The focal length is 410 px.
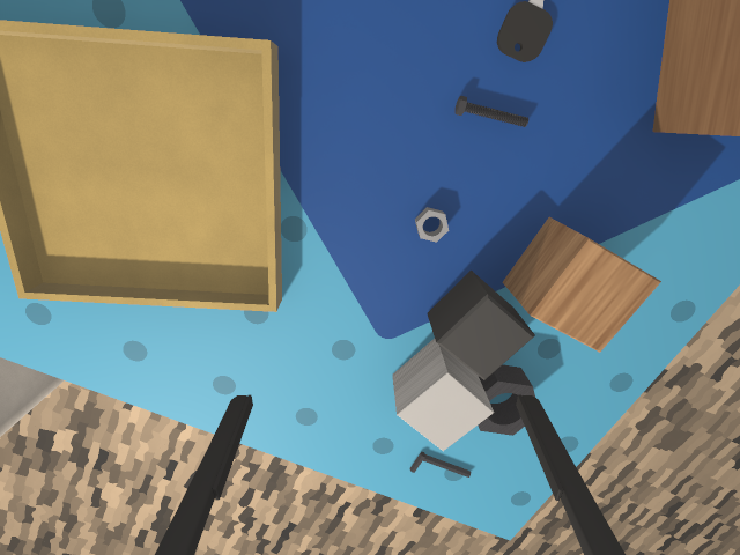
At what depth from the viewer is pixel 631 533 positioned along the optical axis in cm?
147.2

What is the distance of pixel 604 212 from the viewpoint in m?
0.228

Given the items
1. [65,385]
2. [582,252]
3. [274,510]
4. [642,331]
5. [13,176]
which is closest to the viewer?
[582,252]

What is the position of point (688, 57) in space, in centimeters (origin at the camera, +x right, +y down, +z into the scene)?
(14.3, -9.9, 18.3)

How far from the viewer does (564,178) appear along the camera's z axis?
0.221 metres

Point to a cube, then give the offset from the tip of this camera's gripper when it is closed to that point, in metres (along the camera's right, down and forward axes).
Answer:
(478,326), offset (0.052, -0.010, 0.092)

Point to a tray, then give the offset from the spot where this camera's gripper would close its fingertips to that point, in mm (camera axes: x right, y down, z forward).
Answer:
(140, 167), offset (-124, -94, 93)

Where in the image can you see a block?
(439, 396)

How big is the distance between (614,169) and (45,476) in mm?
1786

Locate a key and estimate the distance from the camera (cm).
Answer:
(525,30), 19.2 cm

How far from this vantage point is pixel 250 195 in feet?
0.718

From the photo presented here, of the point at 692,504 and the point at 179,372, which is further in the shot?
the point at 692,504

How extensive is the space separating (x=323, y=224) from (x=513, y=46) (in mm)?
129

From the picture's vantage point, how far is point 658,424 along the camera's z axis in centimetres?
129.0

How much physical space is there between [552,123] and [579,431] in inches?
8.27

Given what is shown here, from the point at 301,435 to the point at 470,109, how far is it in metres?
0.232

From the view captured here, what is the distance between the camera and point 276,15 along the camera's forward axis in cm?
19.1

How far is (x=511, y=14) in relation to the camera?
7.46 inches

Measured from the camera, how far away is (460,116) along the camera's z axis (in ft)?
0.684

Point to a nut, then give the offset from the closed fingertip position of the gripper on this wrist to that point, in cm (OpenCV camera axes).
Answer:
(435, 234), offset (3.2, -6.0, 10.6)

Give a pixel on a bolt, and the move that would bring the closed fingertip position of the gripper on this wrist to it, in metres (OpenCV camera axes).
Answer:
(488, 112), offset (0.055, -0.118, 0.083)

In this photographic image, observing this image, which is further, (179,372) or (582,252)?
(179,372)

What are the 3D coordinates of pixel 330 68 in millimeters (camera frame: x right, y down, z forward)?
(-20, -102, 200)
